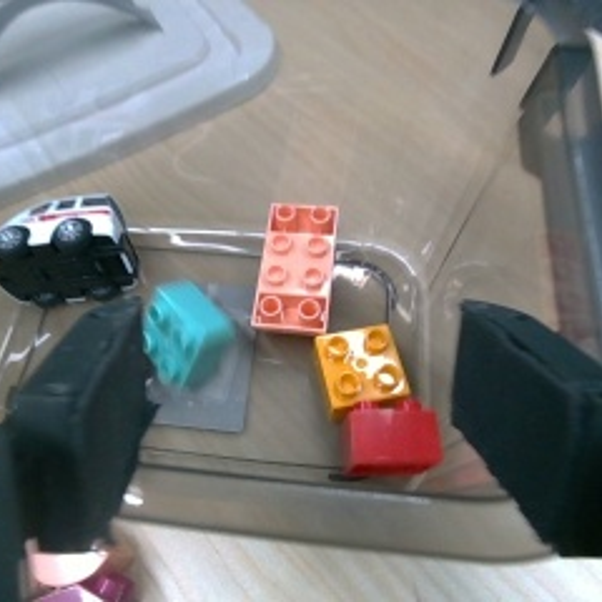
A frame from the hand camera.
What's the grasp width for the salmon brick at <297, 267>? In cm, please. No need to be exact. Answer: 3
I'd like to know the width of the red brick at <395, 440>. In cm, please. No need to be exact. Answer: 2
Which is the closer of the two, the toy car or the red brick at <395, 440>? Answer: red brick
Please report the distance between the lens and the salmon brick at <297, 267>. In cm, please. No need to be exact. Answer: 24
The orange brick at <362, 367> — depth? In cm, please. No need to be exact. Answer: 22
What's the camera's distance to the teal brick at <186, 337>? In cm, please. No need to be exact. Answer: 23
